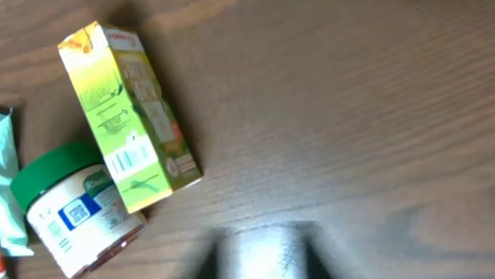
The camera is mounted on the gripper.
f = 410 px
If only the right half of the picture were blacked out, would the green lid be mostly blacked out too?

no

If this photo were mirrored left to right, would the jar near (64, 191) end up on the left half?

no

